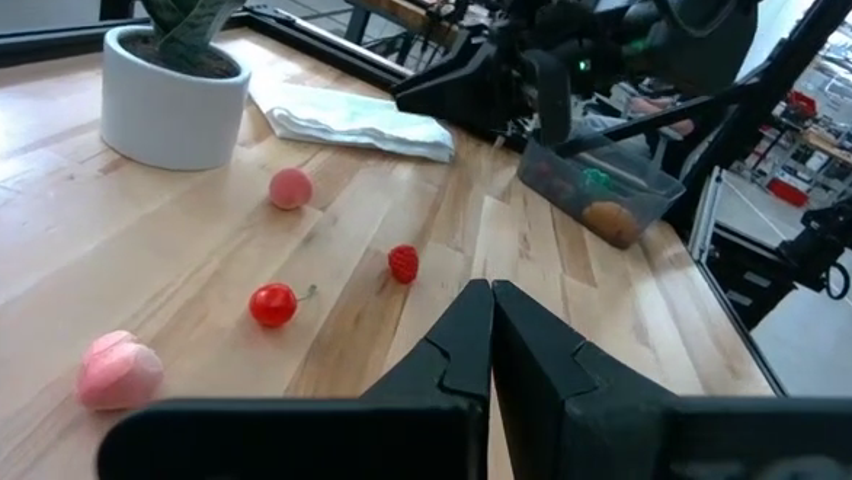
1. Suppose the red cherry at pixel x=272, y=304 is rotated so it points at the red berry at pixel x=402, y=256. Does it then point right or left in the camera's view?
Right
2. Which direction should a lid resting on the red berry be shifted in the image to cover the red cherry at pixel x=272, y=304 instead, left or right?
Left
